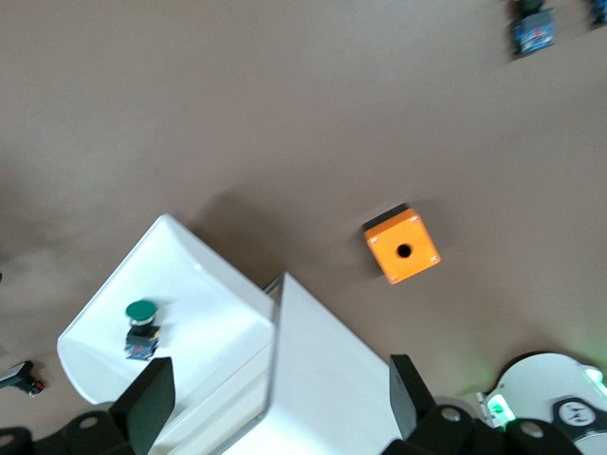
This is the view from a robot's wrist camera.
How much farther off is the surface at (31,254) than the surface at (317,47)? 11.0 cm.
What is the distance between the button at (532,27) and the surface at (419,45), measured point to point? 12.7 cm.
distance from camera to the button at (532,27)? 42.6 cm.
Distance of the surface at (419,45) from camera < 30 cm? No.
